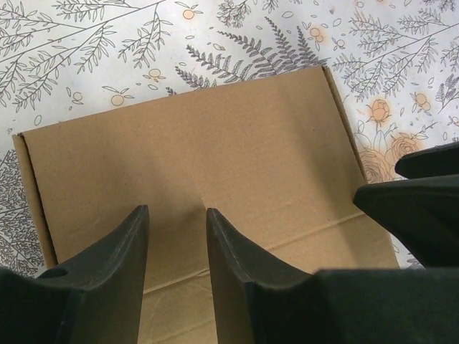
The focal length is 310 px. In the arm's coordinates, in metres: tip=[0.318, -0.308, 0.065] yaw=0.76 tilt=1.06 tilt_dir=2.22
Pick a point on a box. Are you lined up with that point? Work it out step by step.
Box: pixel (238, 148)
Spot straight below the gripper: (176, 214)
Gap right in the picture ≈ 0.033 m
Gap up in the picture ≈ 0.035 m
Picture right, in the arm's axes = (cos(yaw), sin(yaw)) = (cos(0.76), sin(0.76)) = (0.725, 0.689)
Picture up, in the arm's axes = (-sin(yaw), cos(yaw)) = (-0.689, 0.725)
Move = gap right × picture right + gap up × picture up = 0.033 × (0.725, 0.689) + 0.035 × (-0.689, 0.725) = (0.000, 0.048) m
New position = tip + move = (0.318, -0.308) + (0.000, 0.048) = (0.318, -0.260) m
Length of the move = √(0.000² + 0.048²) = 0.048 m
Lined up (within 0.02 m)? 0.048 ≥ 0.02, so no
